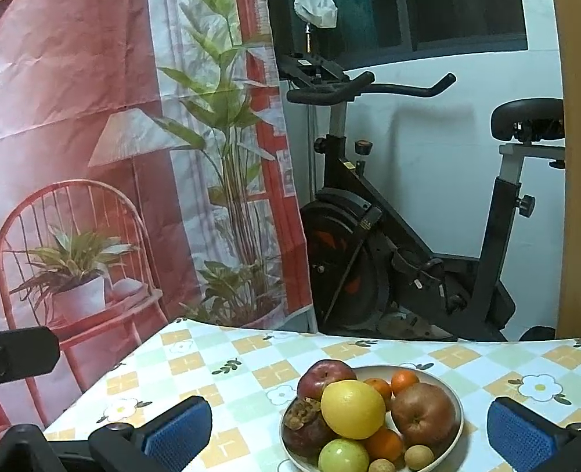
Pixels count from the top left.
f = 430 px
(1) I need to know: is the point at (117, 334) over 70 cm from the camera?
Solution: yes
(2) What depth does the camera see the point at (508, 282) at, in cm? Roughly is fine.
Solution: The depth is 118 cm.
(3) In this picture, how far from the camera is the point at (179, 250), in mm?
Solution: 1061 mm, roughly.
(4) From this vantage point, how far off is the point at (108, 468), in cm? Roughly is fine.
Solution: Approximately 7 cm.
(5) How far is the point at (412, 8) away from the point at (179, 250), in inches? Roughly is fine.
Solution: approx 43 in
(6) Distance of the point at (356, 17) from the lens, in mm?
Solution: Roughly 1491 mm from the viewpoint.
